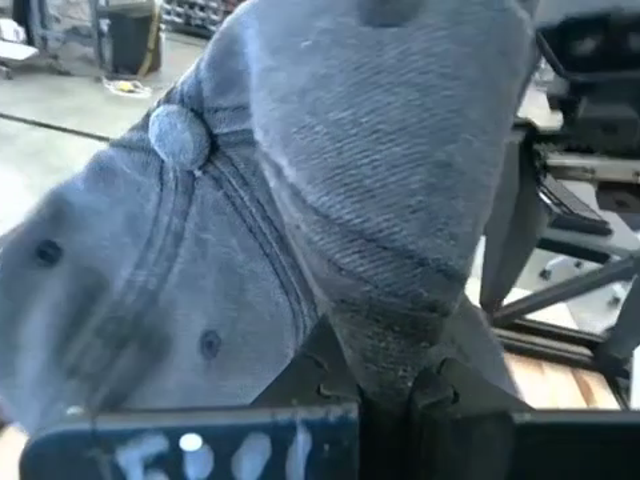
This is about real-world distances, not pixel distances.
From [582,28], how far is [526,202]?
8.4cm

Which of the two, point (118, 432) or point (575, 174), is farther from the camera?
point (575, 174)

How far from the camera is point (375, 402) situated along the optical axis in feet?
0.24

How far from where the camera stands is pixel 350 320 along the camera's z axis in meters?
0.08

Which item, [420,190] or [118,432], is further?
[420,190]

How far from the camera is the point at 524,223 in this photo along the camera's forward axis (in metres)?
0.22

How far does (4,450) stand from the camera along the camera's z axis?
1.454ft

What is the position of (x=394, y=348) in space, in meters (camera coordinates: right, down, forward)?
(0.013, 0.019, 0.075)

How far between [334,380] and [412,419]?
0.01m

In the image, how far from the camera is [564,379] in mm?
661

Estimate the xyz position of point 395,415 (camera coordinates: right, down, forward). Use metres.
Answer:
(0.013, 0.030, 0.073)

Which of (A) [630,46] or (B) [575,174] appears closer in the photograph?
(A) [630,46]

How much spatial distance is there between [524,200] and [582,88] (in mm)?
56

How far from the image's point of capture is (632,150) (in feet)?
0.59

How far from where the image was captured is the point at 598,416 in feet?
0.12

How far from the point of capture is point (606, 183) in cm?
19.5

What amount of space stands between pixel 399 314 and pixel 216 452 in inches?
1.94
